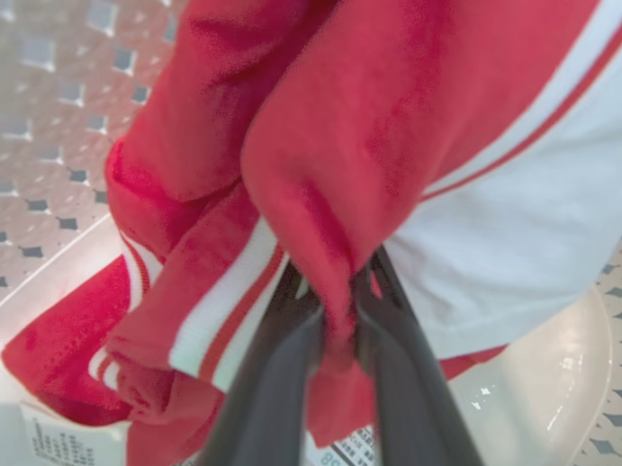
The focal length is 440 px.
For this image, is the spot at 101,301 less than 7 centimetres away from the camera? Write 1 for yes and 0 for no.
0
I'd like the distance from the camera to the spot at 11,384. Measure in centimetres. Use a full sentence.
From the lens, the spot at 11,384 is about 14.3 centimetres away.
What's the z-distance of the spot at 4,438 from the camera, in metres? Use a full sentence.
The spot at 4,438 is at a depth of 0.144 metres.
